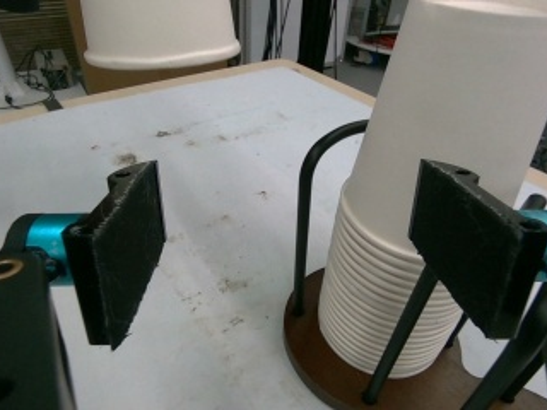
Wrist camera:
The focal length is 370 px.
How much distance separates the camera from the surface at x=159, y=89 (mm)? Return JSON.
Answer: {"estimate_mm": 558}
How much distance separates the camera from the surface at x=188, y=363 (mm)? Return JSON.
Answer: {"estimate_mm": 221}
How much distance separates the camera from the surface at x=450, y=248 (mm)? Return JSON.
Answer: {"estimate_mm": 93}
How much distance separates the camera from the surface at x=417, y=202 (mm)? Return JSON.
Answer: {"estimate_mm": 109}
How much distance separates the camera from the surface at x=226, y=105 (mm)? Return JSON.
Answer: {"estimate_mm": 522}
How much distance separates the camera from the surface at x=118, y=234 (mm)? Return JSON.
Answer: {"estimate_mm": 79}
